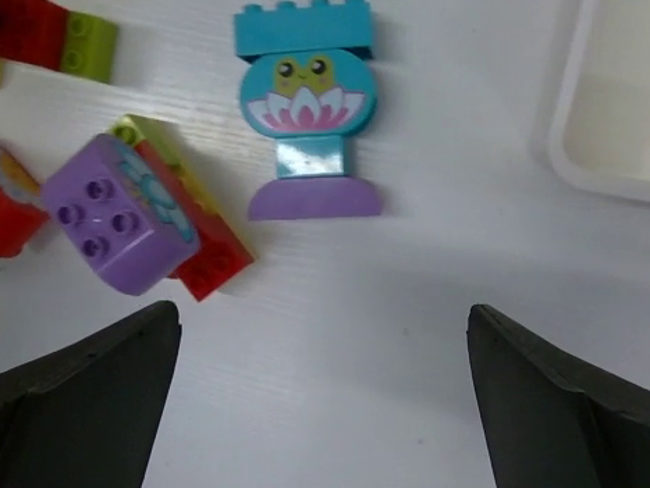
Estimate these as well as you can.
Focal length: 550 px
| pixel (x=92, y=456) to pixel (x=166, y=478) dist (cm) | 24.9 |
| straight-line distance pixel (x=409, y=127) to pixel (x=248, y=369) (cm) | 15.8 |
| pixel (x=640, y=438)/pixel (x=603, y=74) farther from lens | pixel (x=603, y=74) |
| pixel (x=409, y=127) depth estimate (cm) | 27.6 |
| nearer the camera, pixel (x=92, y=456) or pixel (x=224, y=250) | pixel (x=92, y=456) |
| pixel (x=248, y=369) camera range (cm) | 30.6 |
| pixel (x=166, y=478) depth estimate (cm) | 32.3 |
